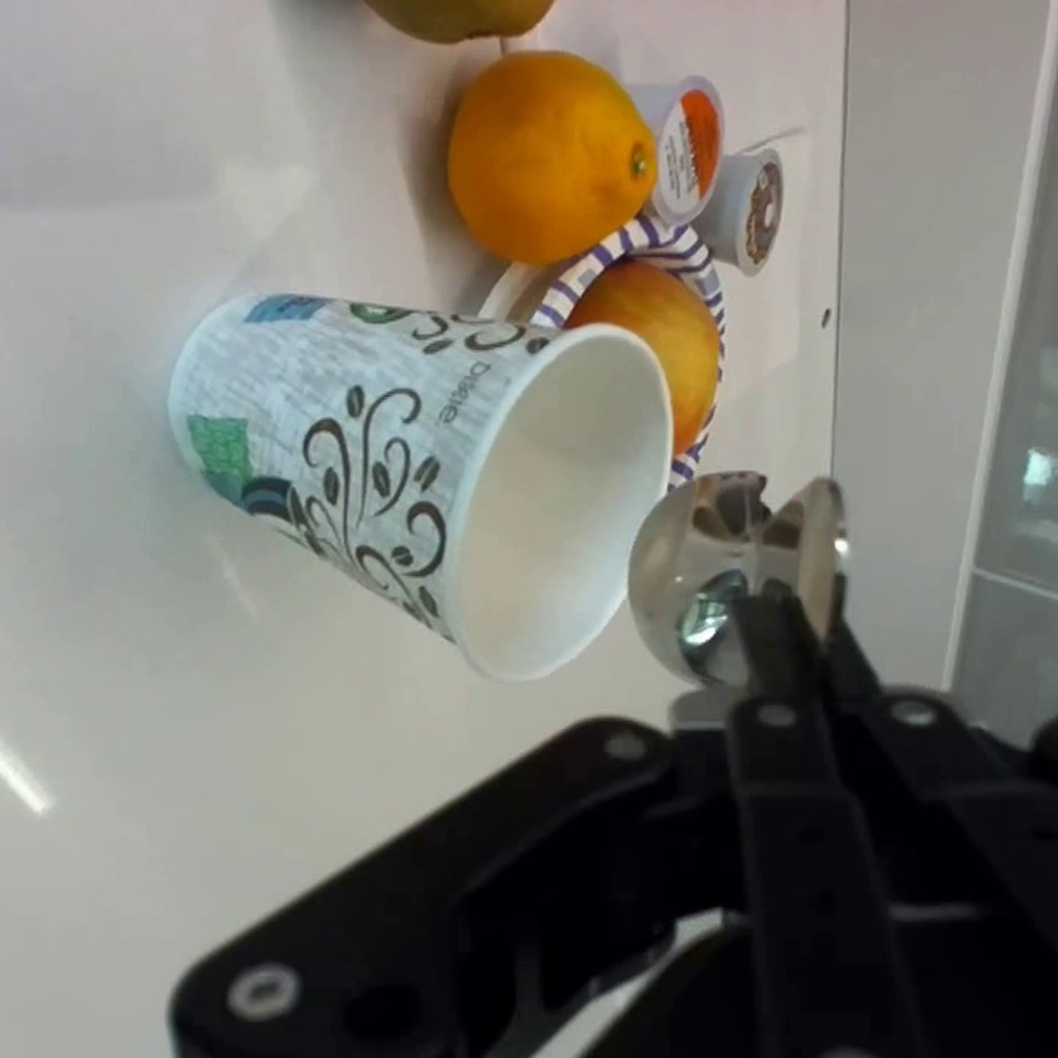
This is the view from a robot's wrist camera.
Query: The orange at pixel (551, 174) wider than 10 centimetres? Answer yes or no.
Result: No.
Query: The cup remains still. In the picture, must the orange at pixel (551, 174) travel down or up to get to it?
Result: Down.
